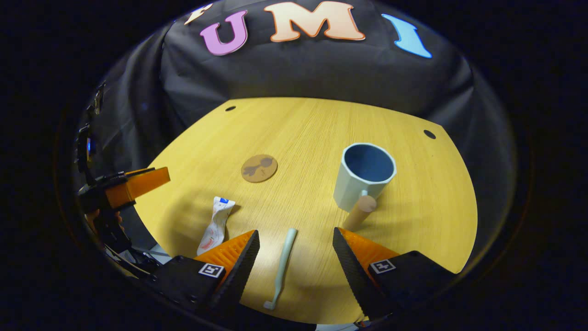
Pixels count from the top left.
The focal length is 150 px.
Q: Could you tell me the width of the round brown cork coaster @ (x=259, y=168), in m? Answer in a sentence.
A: The breadth of the round brown cork coaster @ (x=259, y=168) is about 0.083 metres.
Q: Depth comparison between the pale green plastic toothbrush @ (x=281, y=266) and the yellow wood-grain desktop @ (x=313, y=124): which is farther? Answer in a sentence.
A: Of the pale green plastic toothbrush @ (x=281, y=266) and the yellow wood-grain desktop @ (x=313, y=124), the more remote from the camera is the yellow wood-grain desktop.
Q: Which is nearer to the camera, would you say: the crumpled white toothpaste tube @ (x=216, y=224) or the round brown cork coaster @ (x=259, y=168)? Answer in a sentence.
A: Checking the crumpled white toothpaste tube @ (x=216, y=224) against the round brown cork coaster @ (x=259, y=168), the one with less depth is the crumpled white toothpaste tube.
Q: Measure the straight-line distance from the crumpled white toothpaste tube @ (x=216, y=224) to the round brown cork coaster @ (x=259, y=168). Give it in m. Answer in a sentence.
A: The 3D distance between the crumpled white toothpaste tube @ (x=216, y=224) and the round brown cork coaster @ (x=259, y=168) comes to 0.162 metres.
